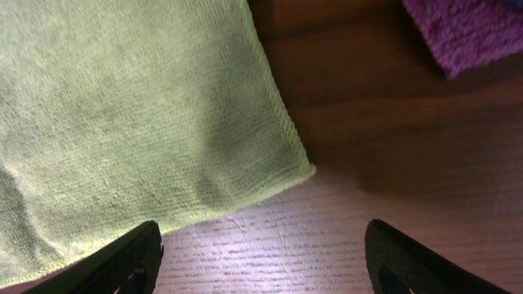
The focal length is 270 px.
lateral offset of the green cloth at (148, 131) from the gripper fingers in m? -> Left: 0.053 metres
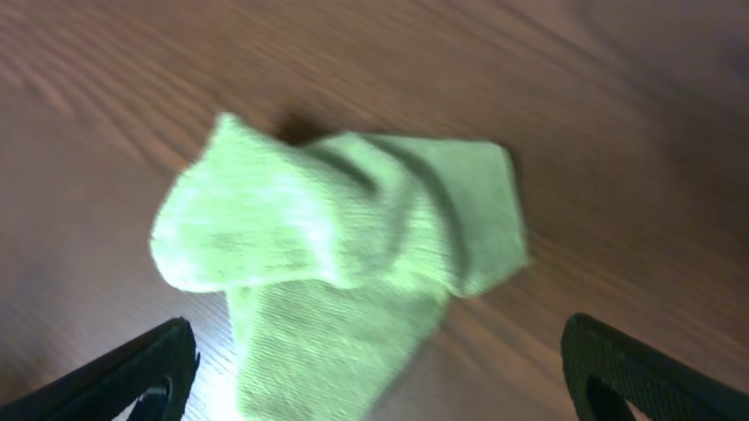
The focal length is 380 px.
lateral offset of the green cloth at (346, 228) from the gripper fingers in m? -> Left: 0.014 metres
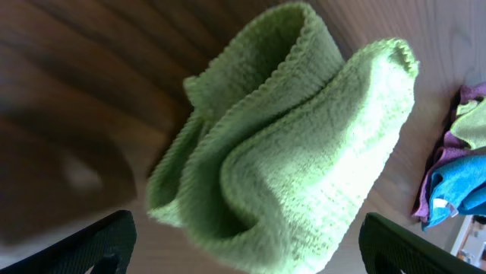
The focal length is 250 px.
lateral offset of the green cloth at (468, 128) from the gripper fingers in m? -> Right: 0.330 metres
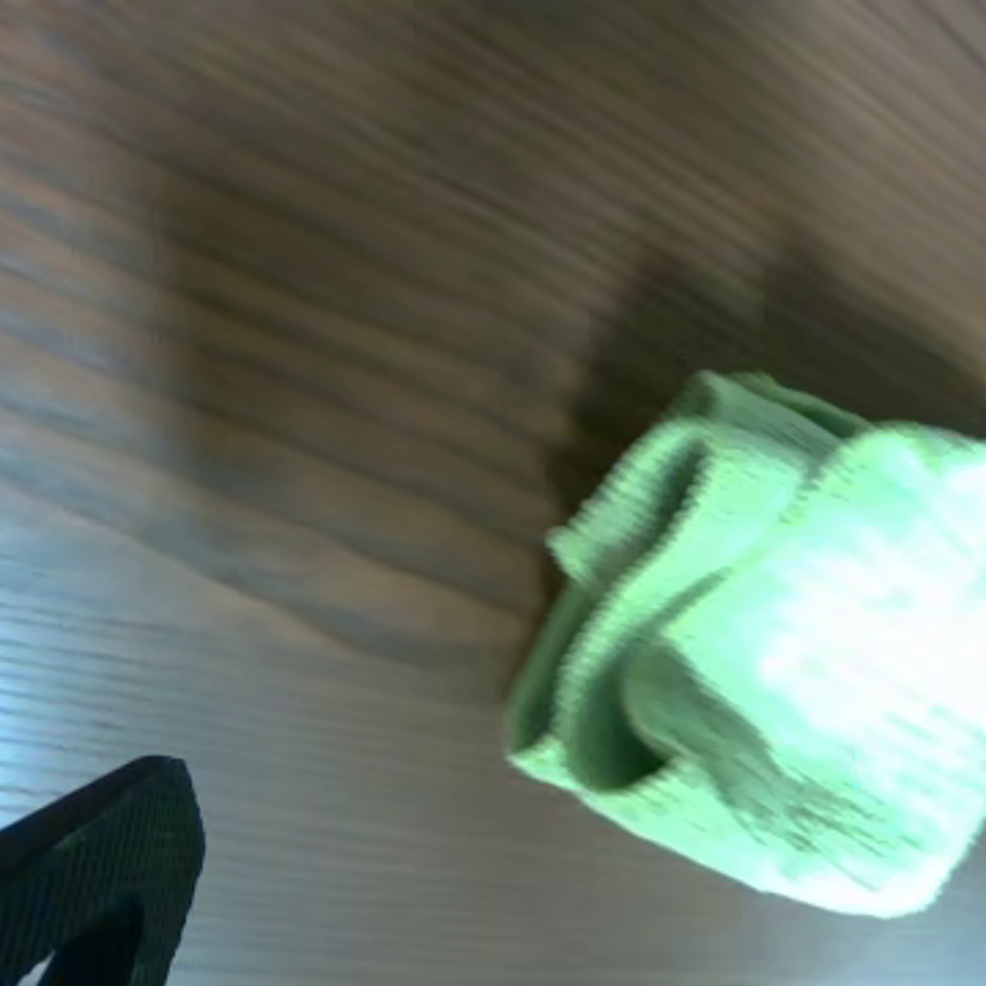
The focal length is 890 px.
lateral offset of the green cloth at (812, 631) from the gripper fingers in m? -> Right: 0.050 metres
